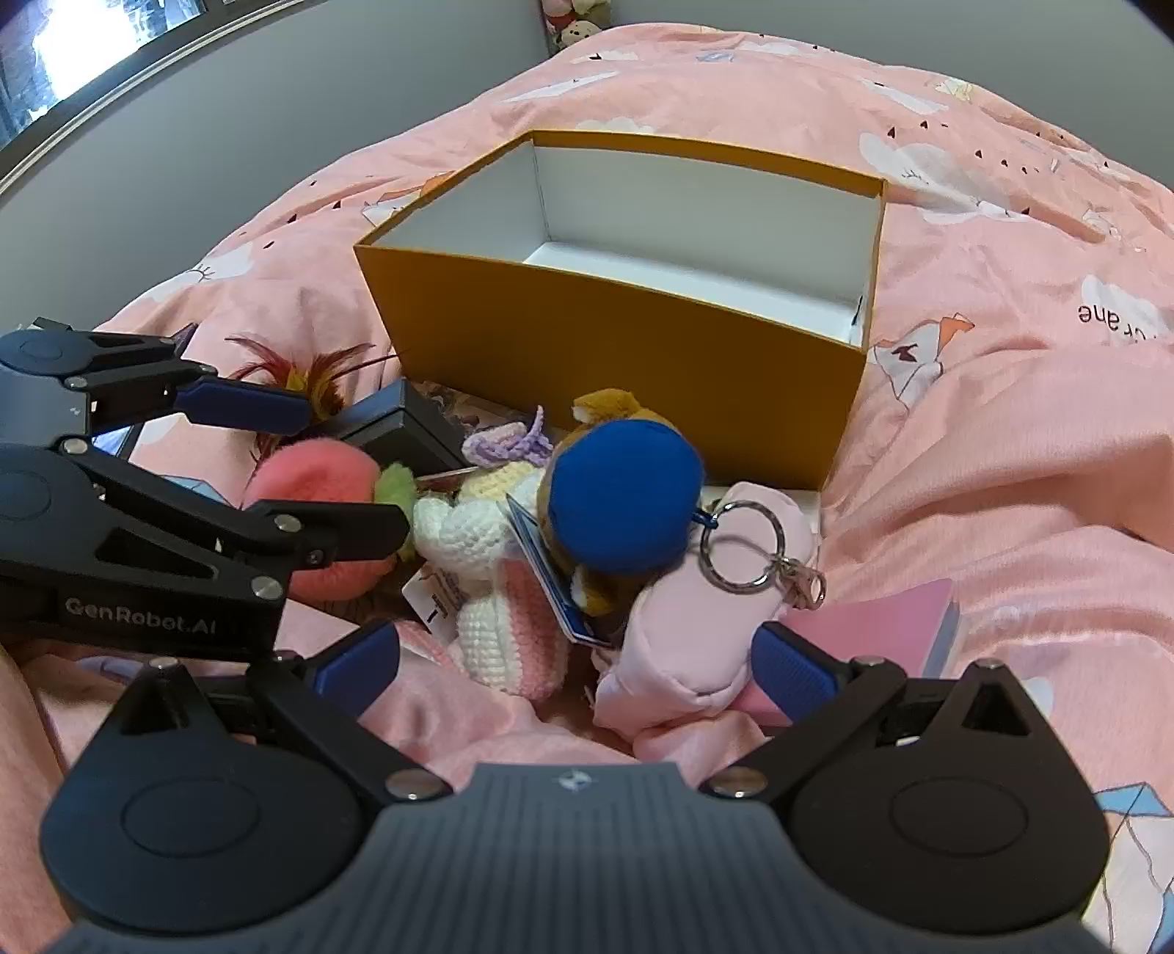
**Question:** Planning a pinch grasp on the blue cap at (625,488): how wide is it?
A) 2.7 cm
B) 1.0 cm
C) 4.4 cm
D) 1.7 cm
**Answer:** C

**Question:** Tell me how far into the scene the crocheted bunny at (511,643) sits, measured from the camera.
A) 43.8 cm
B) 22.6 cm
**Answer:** B

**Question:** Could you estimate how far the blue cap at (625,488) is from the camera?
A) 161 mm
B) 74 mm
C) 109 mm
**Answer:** A

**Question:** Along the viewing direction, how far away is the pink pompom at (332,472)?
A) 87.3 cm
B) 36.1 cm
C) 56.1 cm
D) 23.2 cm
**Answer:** D

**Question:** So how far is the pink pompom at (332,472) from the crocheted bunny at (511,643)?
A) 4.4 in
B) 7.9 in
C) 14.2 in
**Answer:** A

